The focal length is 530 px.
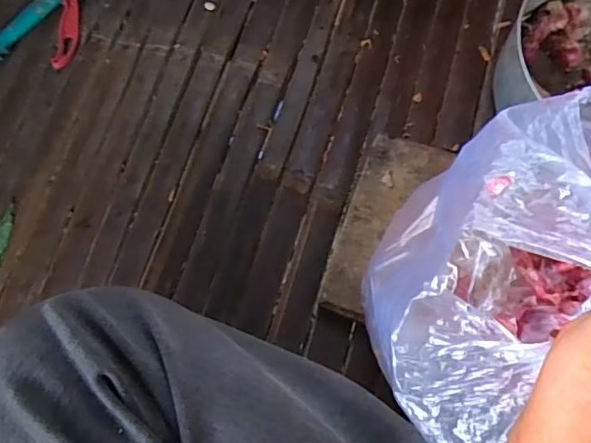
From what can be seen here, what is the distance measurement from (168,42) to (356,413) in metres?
0.38

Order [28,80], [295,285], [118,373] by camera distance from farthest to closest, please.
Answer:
[28,80] → [295,285] → [118,373]

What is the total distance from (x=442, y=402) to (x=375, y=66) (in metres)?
0.34

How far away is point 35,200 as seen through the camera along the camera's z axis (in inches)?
17.69

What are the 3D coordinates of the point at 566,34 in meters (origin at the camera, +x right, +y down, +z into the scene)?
(0.236, -0.163, 0.478)

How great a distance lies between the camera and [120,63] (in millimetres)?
495

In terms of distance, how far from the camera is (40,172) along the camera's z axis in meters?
0.46

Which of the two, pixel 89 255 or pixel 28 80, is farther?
pixel 28 80

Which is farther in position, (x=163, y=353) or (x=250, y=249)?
(x=250, y=249)

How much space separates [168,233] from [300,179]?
119mm

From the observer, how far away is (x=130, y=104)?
483mm

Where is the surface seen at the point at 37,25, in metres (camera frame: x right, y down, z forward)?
(-0.244, -0.186, 0.496)

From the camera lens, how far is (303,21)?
20.08 inches

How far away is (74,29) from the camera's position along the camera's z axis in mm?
501

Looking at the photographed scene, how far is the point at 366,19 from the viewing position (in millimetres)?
502

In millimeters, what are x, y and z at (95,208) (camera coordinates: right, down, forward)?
(-172, -11, 450)

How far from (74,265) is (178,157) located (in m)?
0.13

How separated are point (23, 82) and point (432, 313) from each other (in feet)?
1.43

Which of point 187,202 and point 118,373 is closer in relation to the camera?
point 118,373

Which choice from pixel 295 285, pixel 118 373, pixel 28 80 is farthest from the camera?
pixel 28 80

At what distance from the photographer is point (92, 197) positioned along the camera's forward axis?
453 millimetres

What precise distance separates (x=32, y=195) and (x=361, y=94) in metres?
0.30

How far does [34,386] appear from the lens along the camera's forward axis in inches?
9.53
